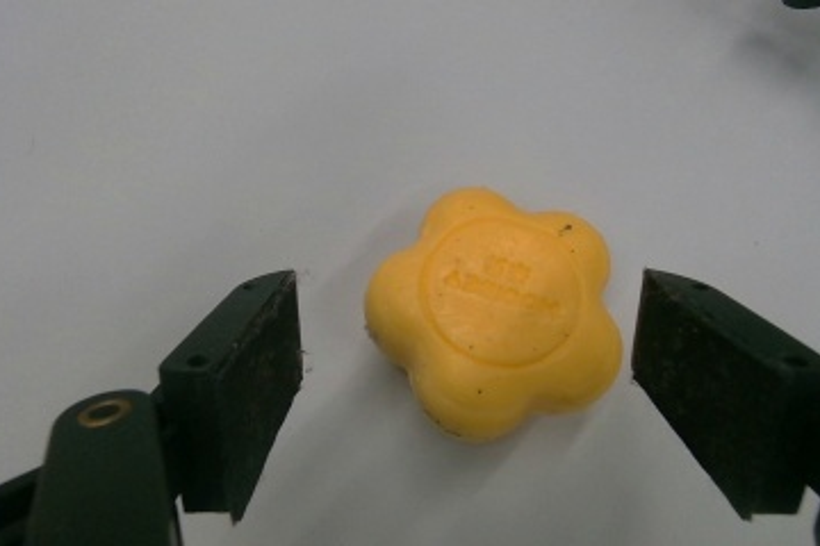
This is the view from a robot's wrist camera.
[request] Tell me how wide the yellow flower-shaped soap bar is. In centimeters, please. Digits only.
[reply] 5.9
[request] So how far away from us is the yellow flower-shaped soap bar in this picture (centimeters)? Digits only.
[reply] 11.2
